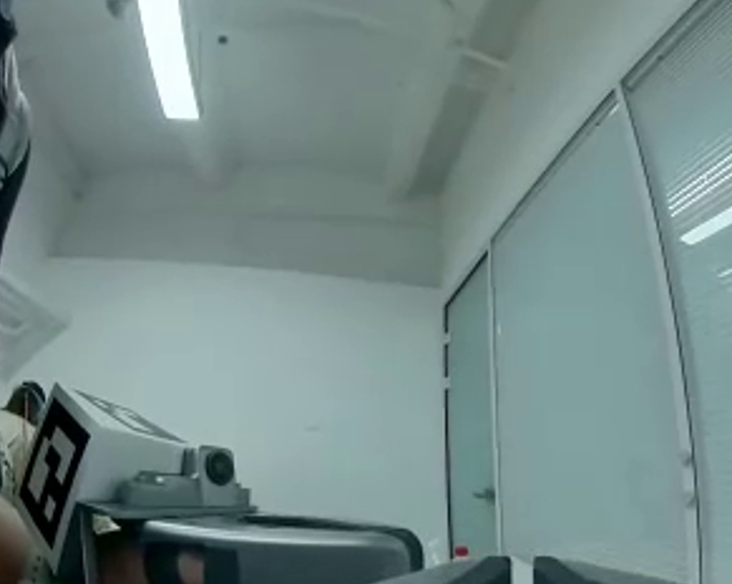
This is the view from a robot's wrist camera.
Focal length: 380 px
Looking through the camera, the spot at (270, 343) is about 112.0 in away.
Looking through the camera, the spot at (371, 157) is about 128.5 in away.
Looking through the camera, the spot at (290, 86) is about 107.7 in away.
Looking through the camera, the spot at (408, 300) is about 117.6 in away.
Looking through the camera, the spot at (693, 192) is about 27.6 in away.
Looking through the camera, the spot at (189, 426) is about 102.9 in away.
